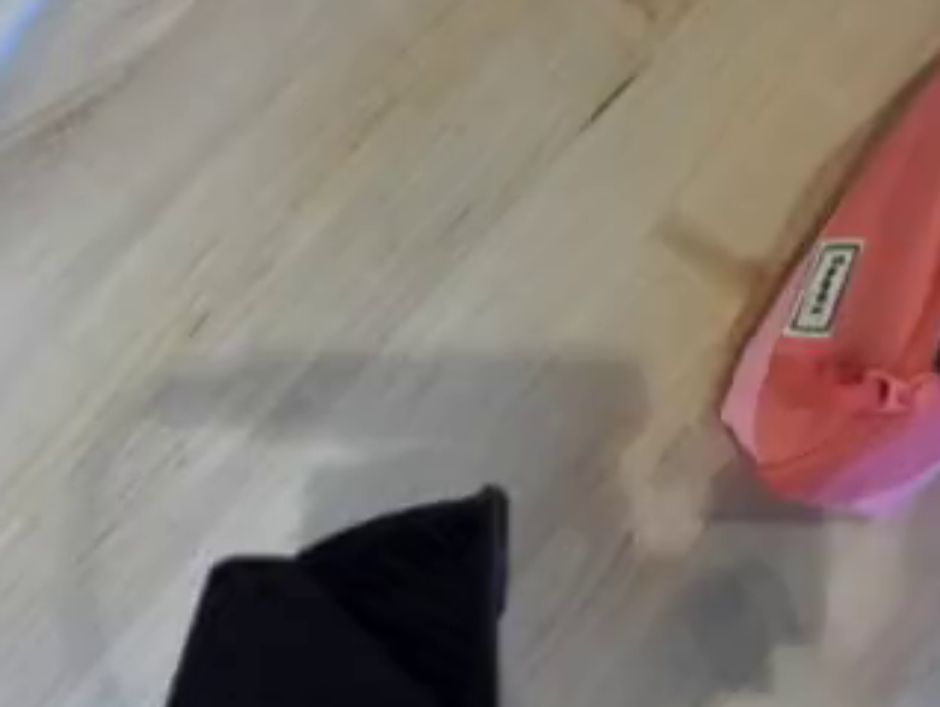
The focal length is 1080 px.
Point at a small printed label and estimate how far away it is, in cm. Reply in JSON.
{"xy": [838, 252], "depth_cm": 37.3}
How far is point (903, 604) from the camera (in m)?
0.408
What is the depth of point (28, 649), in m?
0.376
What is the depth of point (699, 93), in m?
0.411
